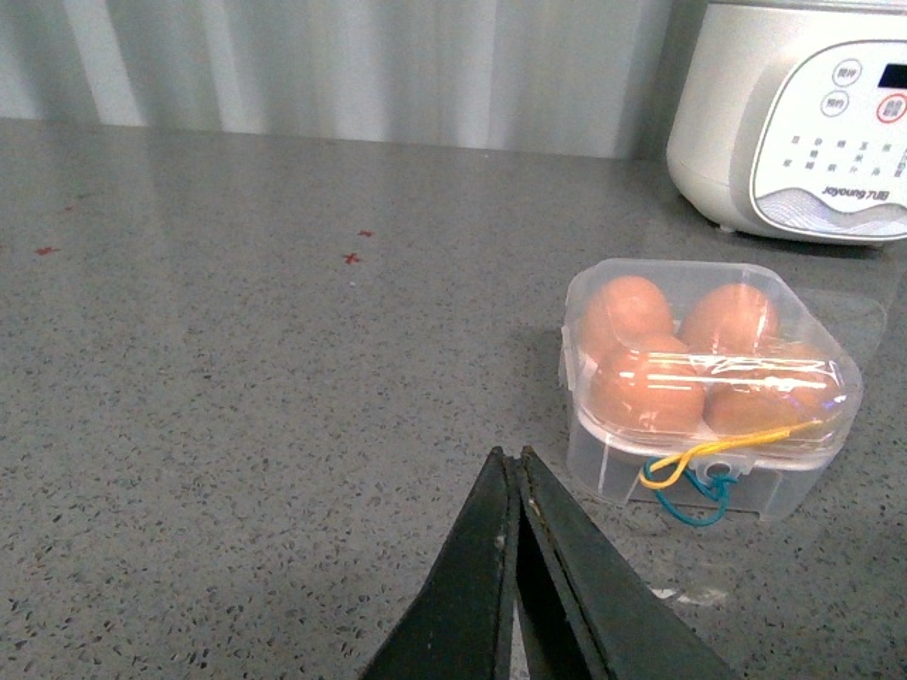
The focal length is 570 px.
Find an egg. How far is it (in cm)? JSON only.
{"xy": [646, 388], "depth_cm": 20.6}
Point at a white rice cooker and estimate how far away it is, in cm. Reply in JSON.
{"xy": [788, 140], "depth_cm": 40.6}
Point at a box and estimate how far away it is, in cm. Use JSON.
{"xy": [703, 357], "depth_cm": 21.0}
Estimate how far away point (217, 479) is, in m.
0.224
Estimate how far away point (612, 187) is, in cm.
59.4
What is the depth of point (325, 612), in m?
0.180
